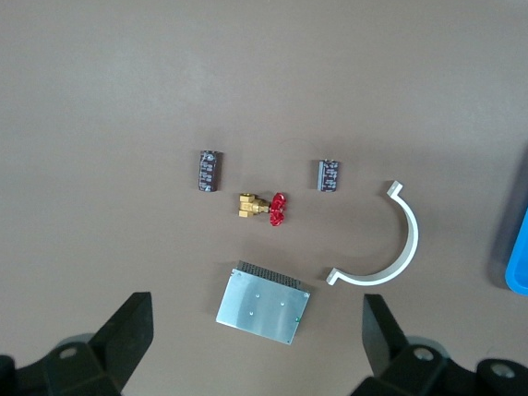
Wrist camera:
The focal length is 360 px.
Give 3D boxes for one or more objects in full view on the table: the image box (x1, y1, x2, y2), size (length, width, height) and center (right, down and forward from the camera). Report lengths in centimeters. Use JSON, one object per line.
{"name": "brass valve", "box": [239, 193, 270, 218], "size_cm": [4.4, 3.6, 2.6], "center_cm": [-1.4, 1.0, 57.4]}
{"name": "silver metal box", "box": [216, 261, 310, 344], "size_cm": [12.9, 10.4, 3.9], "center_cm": [0.0, 16.7, 60.2]}

